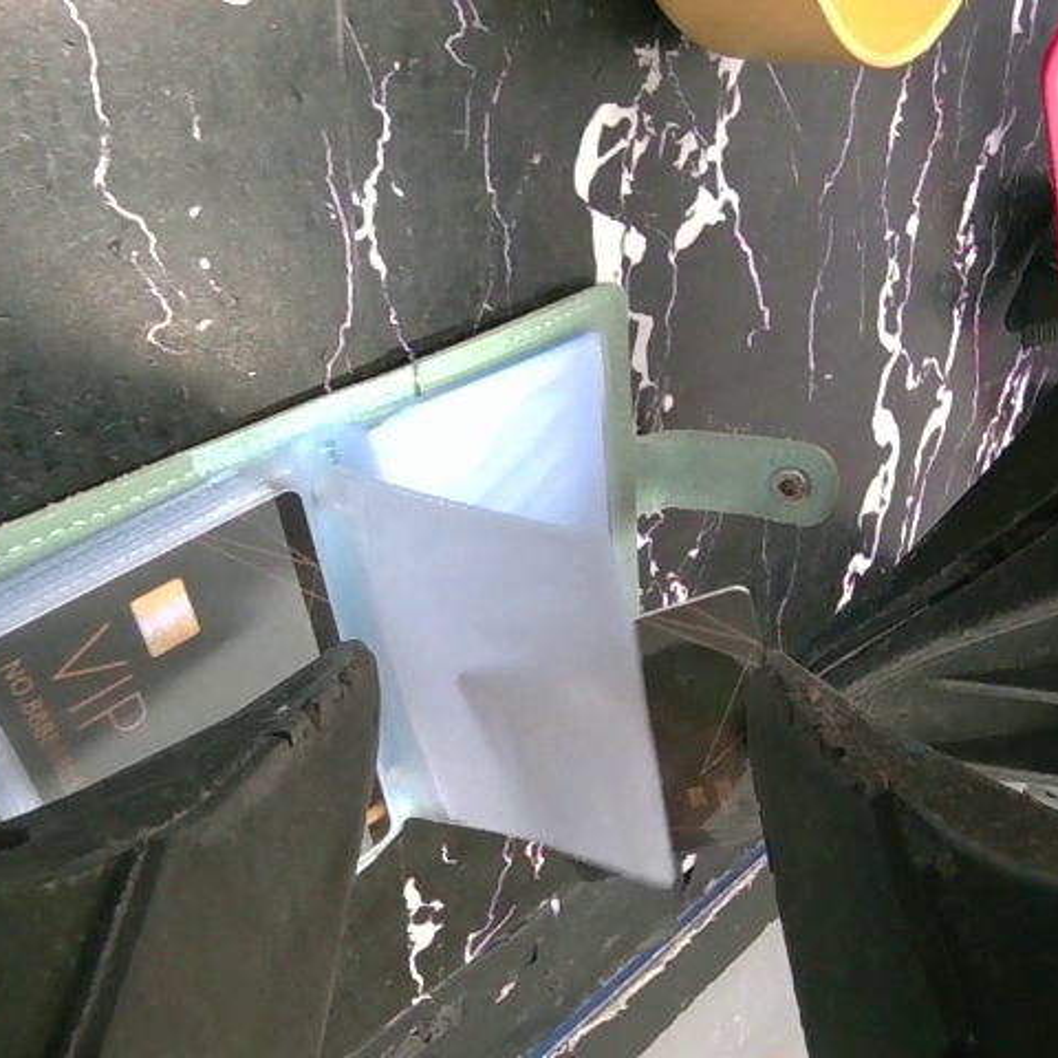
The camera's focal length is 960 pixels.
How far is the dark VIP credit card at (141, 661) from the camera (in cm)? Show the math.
Real span ≈ 5.2 cm
Opposite edges: (2, 731), (318, 573)
Span in the image = √((318 − 2)² + (731 − 573)²) = 353 px
Depth = focal length × real span / span in the image = 960 × 5.2 / 353 = 14.1 cm
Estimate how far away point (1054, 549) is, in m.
0.159
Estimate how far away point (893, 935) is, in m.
0.080
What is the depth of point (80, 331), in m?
0.134
